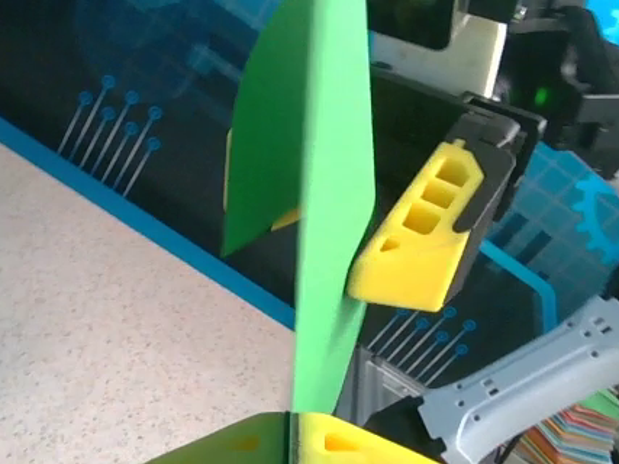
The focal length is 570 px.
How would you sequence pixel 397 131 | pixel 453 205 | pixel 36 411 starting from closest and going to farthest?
pixel 453 205 → pixel 397 131 → pixel 36 411

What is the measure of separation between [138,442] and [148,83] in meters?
0.464

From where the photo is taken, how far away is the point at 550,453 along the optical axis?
81.4 centimetres

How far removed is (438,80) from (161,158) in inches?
23.54

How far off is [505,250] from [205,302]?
40.9 centimetres

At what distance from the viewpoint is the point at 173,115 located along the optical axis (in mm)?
758

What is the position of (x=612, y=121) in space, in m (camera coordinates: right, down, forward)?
(0.153, -0.056, 0.291)

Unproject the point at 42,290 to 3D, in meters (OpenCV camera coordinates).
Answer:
(-0.276, 0.061, 0.569)

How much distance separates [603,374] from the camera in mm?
466

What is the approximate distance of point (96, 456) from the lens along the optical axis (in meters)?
0.464

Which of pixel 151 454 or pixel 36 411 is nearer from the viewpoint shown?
pixel 36 411

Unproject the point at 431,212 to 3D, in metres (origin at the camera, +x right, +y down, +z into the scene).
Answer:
(0.039, -0.006, 0.186)

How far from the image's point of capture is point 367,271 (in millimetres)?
175

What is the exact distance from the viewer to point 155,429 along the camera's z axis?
0.521m

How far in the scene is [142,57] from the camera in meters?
0.732

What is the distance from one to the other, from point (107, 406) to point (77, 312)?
11.6 centimetres

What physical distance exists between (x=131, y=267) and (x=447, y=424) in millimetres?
408

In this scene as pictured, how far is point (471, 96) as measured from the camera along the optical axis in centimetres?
23.4

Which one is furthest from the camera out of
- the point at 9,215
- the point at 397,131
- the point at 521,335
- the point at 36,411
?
the point at 521,335

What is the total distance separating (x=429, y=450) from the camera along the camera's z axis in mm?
488

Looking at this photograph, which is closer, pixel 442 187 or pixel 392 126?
pixel 442 187

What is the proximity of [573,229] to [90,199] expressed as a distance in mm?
650

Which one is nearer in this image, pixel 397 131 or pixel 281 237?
pixel 397 131
